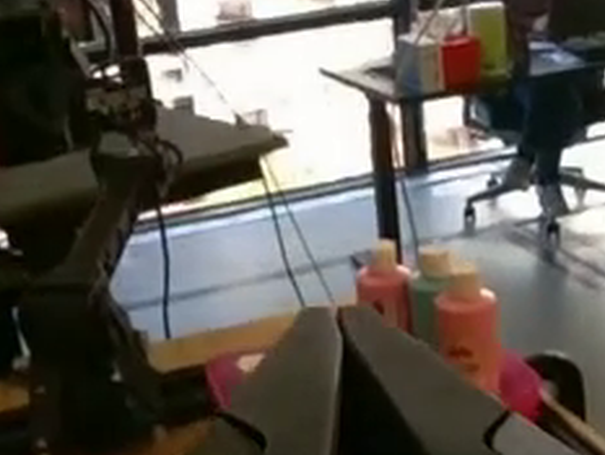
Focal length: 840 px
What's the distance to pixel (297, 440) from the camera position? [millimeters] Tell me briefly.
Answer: Seen from the camera, pixel (297, 440) lies at a depth of 70mm.
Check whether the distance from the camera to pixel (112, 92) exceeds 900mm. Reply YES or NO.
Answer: NO.
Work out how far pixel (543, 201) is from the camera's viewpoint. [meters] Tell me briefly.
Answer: The distance between the lens and pixel (543, 201) is 3.396m.
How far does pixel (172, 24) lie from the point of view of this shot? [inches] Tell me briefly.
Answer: The camera sees pixel (172, 24) at a depth of 144.7in.
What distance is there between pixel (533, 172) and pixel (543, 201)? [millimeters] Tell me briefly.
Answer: In the real scene, pixel (533, 172) and pixel (543, 201) are separated by 121mm, point to point.
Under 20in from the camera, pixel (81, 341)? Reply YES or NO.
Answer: NO.
